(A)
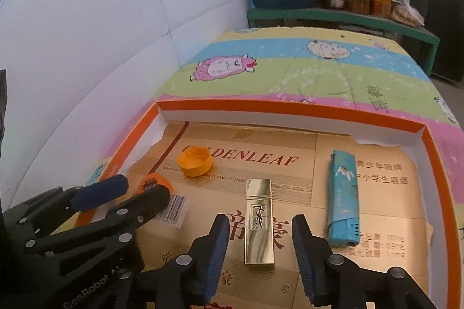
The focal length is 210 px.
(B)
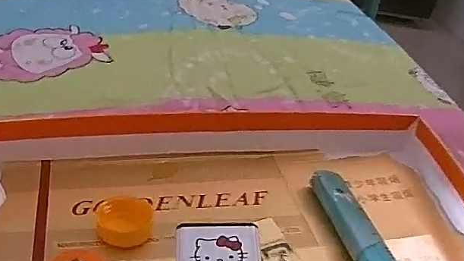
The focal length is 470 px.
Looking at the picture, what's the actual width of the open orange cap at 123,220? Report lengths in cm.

~2.9 cm

